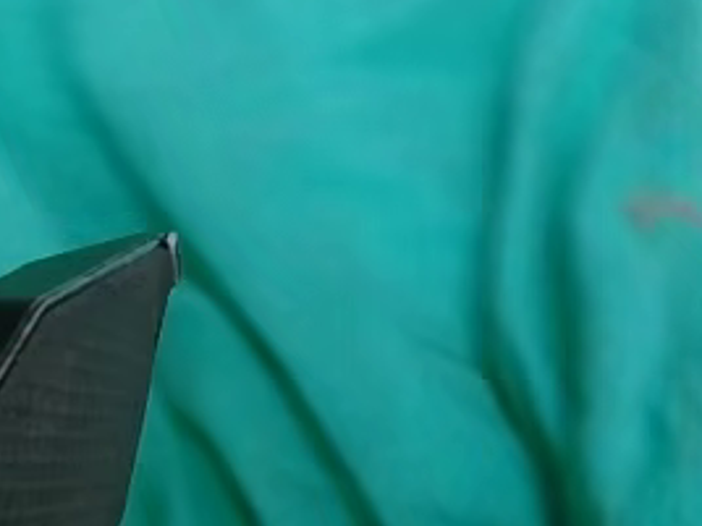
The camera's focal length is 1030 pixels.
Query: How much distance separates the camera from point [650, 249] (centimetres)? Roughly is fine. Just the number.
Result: 15
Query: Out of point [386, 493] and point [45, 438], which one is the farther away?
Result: point [386, 493]
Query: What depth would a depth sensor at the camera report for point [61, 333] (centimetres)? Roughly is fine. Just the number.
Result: 8
